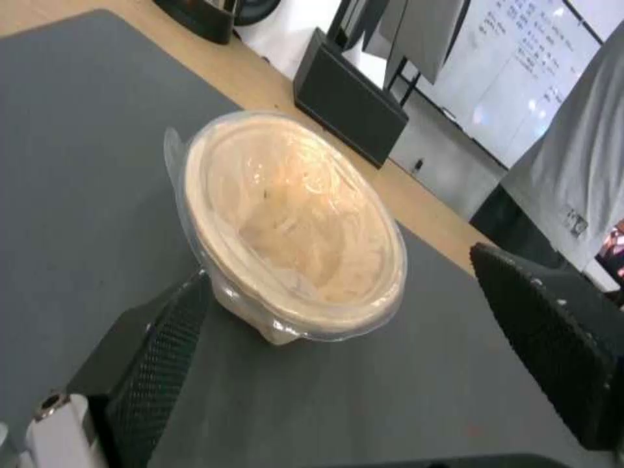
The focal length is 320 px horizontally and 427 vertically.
1. Locate the bowl and estimate the distance from the camera (centimeters).
(x=292, y=225), 27.5 cm
2. Tell me if the dark grey mat at (x=78, y=130) is nearer to the camera than 40 cm.
yes
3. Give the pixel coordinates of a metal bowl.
I can't spot any metal bowl.
